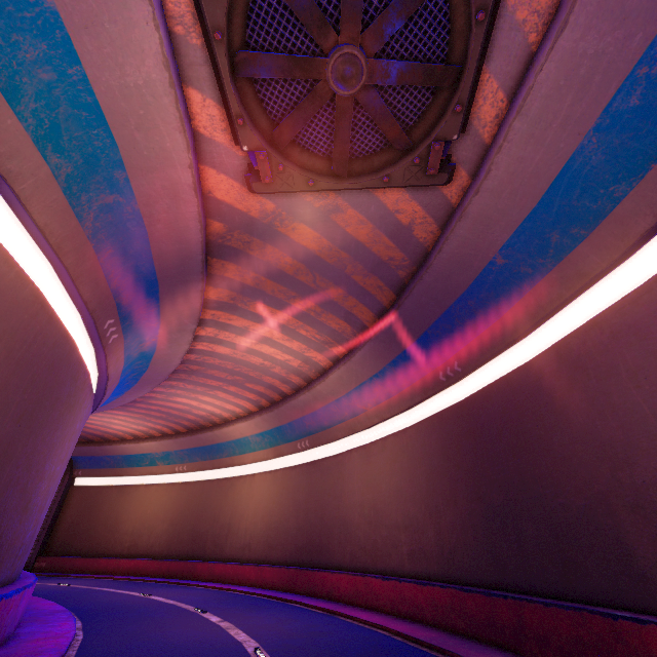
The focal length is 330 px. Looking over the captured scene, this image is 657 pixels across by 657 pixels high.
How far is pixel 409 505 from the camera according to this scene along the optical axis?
609 inches

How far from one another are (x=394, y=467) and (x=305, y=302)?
31.9 ft

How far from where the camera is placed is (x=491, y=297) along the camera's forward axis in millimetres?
11594

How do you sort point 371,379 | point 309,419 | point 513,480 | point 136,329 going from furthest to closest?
point 309,419 → point 371,379 → point 136,329 → point 513,480

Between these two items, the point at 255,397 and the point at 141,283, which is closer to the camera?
the point at 141,283

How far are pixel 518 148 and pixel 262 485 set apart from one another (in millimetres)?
27677

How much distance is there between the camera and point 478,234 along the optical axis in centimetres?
1031

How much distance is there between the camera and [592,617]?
7.40 m

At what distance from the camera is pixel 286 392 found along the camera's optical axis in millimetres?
23469

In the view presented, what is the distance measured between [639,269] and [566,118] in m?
4.06

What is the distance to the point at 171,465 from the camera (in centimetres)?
3356

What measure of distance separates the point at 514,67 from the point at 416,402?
13039mm

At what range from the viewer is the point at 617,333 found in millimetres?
8156

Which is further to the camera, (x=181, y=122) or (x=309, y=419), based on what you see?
(x=309, y=419)

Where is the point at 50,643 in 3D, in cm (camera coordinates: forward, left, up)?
(931, 787, -892)

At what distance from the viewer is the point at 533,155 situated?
8.21 meters

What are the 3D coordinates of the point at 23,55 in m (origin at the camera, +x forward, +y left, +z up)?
(5.98, 5.56, 4.96)

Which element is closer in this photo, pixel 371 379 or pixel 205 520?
pixel 371 379

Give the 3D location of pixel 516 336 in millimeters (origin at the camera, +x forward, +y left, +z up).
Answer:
(11133, -6384, -261)

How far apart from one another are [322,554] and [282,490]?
631cm

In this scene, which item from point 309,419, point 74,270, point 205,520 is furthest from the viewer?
point 205,520

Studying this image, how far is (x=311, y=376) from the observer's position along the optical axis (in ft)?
69.5

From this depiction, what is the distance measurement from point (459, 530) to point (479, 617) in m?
2.61
